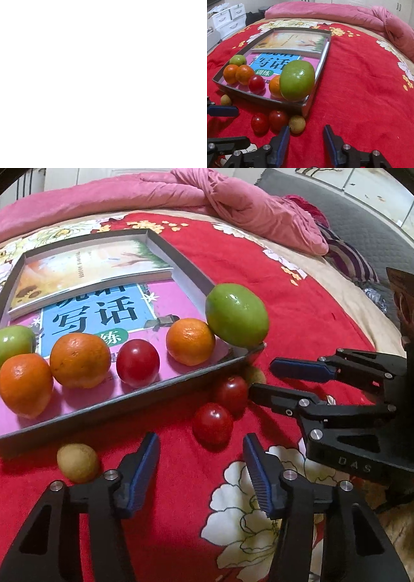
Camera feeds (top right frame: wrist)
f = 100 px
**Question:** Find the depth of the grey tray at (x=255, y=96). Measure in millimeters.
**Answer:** 123 mm

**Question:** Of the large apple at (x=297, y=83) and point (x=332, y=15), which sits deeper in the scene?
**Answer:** point (x=332, y=15)

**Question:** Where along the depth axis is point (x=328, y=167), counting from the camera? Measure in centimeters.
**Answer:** 8.5 cm

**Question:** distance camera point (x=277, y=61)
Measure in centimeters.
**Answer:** 22.4 cm

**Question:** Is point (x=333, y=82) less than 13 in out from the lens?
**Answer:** yes

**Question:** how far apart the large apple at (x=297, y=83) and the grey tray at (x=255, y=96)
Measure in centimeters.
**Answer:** 6.6 cm

